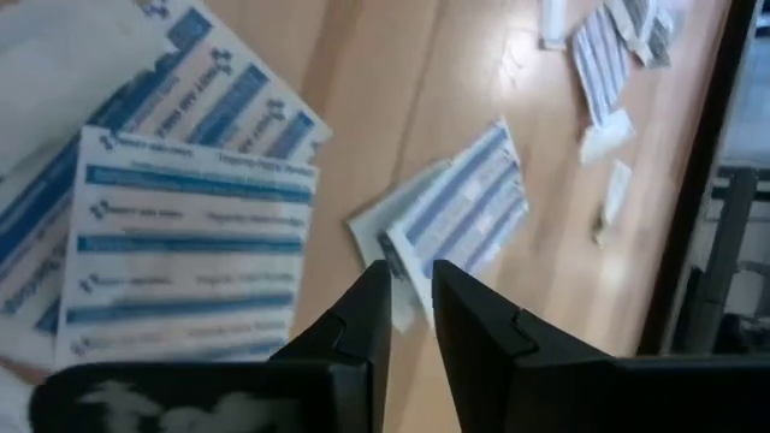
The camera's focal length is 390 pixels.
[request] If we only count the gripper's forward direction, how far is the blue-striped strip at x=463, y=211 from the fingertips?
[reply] Approx. 2.6 inches
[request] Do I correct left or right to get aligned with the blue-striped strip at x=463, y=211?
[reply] Right
